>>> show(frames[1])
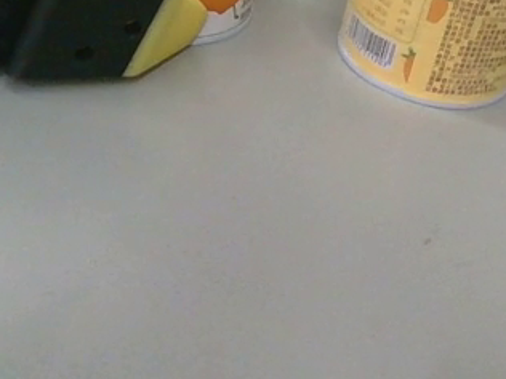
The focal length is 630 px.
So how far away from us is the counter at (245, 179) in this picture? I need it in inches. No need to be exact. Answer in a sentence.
The camera is separated from the counter at (245, 179) by 7 in.
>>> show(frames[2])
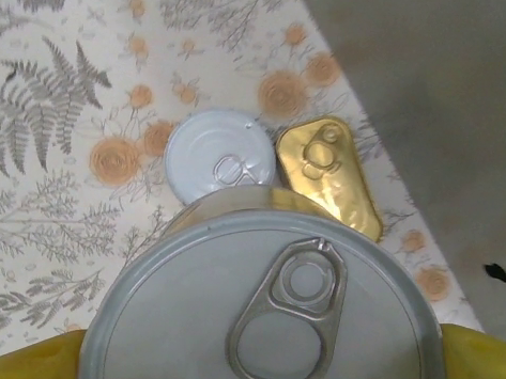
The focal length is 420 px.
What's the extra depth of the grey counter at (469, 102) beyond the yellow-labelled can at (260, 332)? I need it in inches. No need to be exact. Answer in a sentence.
Subtracting the depth of the yellow-labelled can at (260, 332) from that of the grey counter at (469, 102) gives 5 in.
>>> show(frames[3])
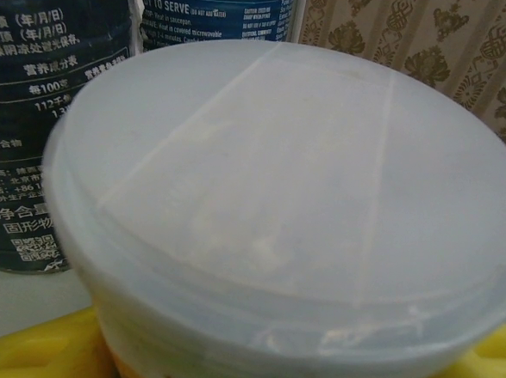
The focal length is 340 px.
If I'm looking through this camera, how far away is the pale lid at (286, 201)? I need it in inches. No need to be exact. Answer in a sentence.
Seen from the camera, the pale lid at (286, 201) lies at a depth of 2 in.
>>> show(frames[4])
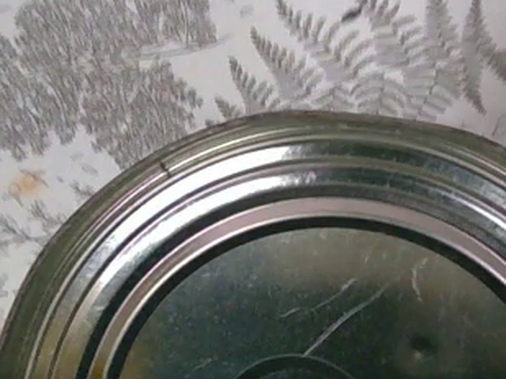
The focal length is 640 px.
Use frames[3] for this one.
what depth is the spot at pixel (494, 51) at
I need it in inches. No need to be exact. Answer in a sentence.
Measured from the camera, the spot at pixel (494, 51) is 18 in away.
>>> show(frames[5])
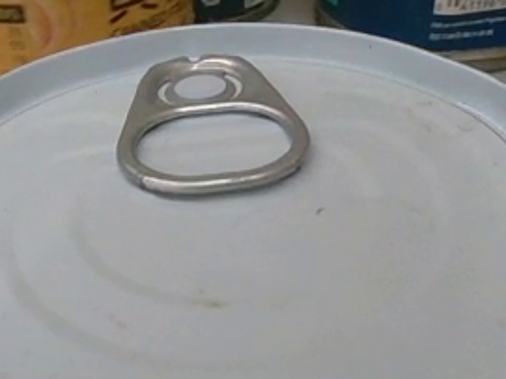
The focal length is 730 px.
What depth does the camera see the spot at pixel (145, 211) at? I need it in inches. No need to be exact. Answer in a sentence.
Along the camera's viewing axis, the spot at pixel (145, 211) is 3 in out.
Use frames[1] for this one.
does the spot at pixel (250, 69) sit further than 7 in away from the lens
yes
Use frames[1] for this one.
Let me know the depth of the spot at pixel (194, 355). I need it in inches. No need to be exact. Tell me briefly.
The depth of the spot at pixel (194, 355) is 6 in.
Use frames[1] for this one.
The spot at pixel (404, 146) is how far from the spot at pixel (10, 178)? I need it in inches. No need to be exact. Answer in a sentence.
The straight-line distance between the spot at pixel (10, 178) and the spot at pixel (404, 146) is 5 in.
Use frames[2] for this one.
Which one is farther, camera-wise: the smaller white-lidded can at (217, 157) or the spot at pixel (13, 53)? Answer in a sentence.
Between the spot at pixel (13, 53) and the smaller white-lidded can at (217, 157), the one that lies farther from the camera is the spot at pixel (13, 53).
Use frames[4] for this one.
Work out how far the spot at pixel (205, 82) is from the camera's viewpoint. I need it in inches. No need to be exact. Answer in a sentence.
The spot at pixel (205, 82) has a depth from the camera of 13 in.
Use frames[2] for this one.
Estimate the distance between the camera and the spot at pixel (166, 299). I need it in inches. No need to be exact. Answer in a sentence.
The camera is separated from the spot at pixel (166, 299) by 3 in.
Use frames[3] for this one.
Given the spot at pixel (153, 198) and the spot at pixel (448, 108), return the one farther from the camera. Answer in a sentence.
Comparing the spot at pixel (448, 108) and the spot at pixel (153, 198), the more distant object is the spot at pixel (448, 108).
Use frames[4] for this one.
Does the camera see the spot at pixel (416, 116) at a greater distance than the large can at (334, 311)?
yes
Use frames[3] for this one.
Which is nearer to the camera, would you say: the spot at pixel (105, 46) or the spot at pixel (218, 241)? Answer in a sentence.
Between the spot at pixel (105, 46) and the spot at pixel (218, 241), the one that comes first in depth is the spot at pixel (218, 241).
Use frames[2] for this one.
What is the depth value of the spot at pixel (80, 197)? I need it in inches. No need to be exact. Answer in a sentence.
Seen from the camera, the spot at pixel (80, 197) lies at a depth of 13 in.
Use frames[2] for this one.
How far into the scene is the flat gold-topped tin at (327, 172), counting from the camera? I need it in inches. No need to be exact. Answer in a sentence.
The flat gold-topped tin at (327, 172) has a depth from the camera of 12 in.
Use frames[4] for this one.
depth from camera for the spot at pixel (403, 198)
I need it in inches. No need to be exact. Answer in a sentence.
The estimated depth of the spot at pixel (403, 198) from the camera is 3 in.
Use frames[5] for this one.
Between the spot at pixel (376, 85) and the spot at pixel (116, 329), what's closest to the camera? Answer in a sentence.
From the camera's viewpoint, the closer of the spot at pixel (376, 85) and the spot at pixel (116, 329) is the spot at pixel (116, 329).
